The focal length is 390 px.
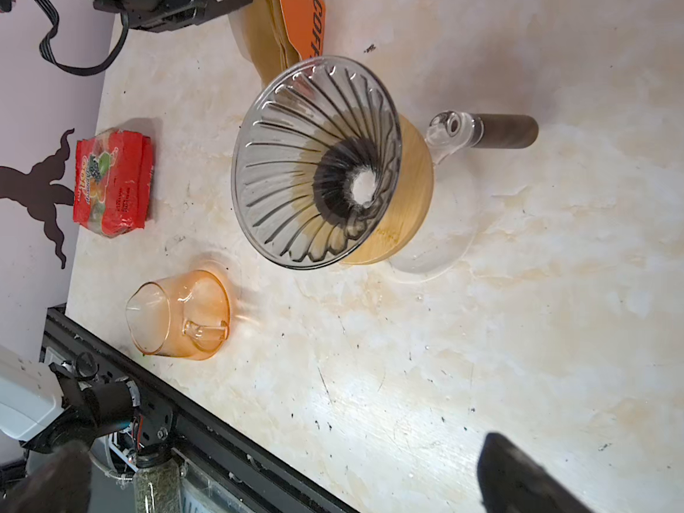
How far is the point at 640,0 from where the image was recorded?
0.989 ft

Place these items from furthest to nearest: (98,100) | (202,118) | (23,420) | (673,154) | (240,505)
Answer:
(98,100)
(202,118)
(240,505)
(23,420)
(673,154)

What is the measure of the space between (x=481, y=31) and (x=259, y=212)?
254 millimetres

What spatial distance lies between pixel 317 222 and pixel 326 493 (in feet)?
0.919

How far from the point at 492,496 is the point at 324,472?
1.115 feet

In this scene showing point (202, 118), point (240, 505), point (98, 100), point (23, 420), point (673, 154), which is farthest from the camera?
point (98, 100)

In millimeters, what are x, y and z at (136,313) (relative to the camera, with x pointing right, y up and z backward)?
(-235, -60, -422)

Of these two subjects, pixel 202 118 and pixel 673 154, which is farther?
pixel 202 118

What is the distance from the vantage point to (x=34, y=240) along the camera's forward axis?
0.655 m

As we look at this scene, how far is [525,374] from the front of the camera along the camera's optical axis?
0.326 metres

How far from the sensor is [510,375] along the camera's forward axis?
329mm

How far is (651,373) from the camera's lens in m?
0.293

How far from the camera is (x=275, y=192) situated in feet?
0.822

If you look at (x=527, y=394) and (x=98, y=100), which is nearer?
(x=527, y=394)

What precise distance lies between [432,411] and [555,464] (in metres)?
0.087

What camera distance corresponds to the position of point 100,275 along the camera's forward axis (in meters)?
0.612

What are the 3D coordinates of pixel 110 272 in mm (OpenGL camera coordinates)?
(-381, -25, -598)

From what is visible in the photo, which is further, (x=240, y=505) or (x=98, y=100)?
(x=98, y=100)

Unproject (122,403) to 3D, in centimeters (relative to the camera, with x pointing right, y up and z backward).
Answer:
(-29.6, -18.4, -49.9)

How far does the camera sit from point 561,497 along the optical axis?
0.262 feet

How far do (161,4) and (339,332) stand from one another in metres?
0.308

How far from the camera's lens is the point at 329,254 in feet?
0.688

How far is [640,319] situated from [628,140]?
0.115m
